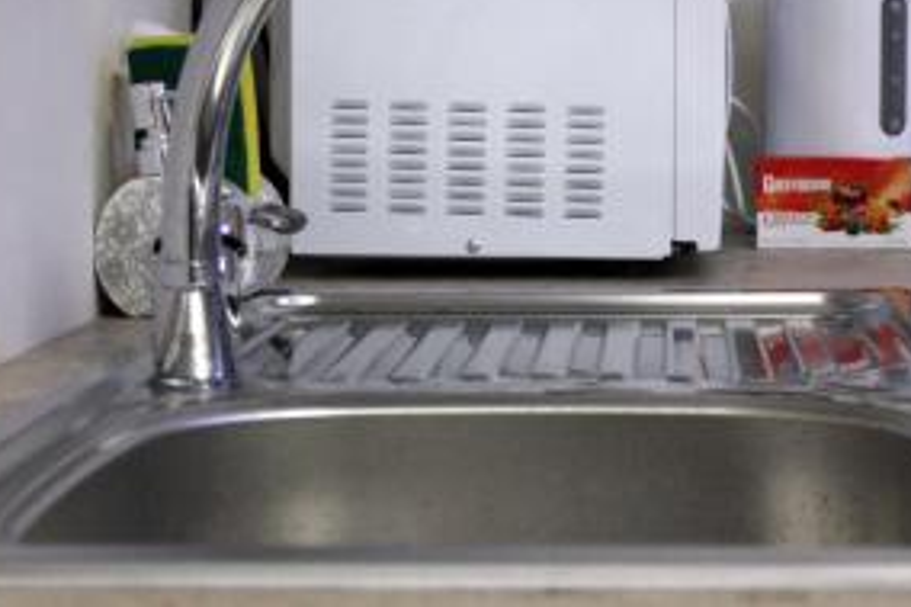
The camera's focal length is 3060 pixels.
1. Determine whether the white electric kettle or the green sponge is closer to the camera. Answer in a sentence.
Comparing the white electric kettle with the green sponge, the nearer to the camera is the green sponge.
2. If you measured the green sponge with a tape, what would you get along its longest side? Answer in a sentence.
Taking its longest dimension, the green sponge measures about 0.1m.
